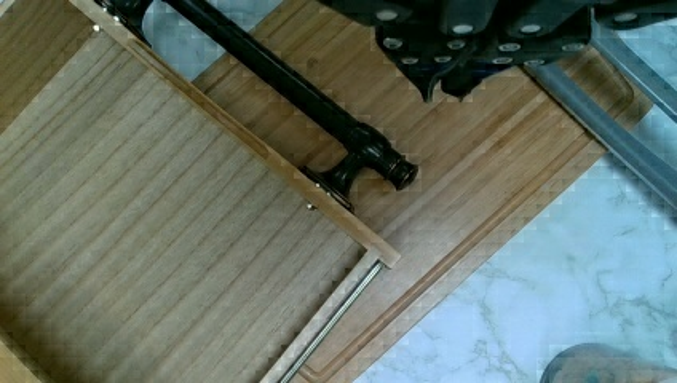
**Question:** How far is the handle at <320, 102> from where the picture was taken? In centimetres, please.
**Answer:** The handle at <320, 102> sits 37.6 centimeters from the camera.

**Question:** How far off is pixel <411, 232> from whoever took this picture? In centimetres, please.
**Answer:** The z-distance from the camera to pixel <411, 232> is 42.1 centimeters.

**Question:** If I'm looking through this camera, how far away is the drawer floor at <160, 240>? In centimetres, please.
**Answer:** The camera is separated from the drawer floor at <160, 240> by 43.4 centimeters.

